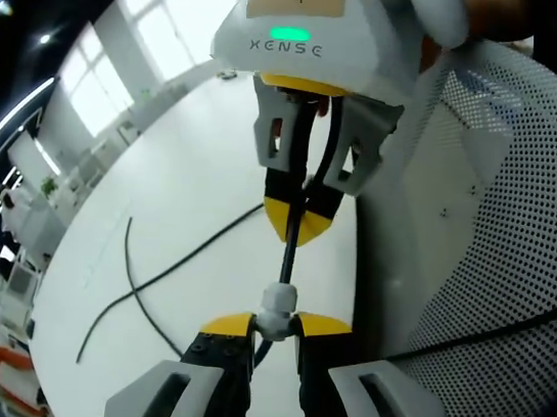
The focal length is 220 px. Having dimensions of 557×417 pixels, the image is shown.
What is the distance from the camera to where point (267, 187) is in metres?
0.151

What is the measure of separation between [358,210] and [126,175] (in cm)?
82.5

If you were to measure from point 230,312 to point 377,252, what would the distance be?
0.184 metres

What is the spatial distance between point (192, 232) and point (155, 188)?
0.253 m

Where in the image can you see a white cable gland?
(276, 310)

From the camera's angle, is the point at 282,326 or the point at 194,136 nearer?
the point at 282,326

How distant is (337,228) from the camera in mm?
261

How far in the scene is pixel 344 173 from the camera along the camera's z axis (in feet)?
0.415

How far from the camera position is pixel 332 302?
0.665 feet

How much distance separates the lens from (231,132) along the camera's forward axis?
559 millimetres

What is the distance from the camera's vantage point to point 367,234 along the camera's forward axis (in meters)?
0.250

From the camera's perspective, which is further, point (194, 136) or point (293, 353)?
point (194, 136)

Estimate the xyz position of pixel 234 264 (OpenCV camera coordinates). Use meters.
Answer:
(-0.057, 0.073, 0.272)

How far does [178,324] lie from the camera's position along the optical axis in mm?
232

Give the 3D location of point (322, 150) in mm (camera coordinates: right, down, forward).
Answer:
(79, -104, 375)

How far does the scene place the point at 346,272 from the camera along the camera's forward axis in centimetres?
22.0

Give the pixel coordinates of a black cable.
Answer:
[291, 250]

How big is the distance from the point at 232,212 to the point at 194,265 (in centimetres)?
10.3
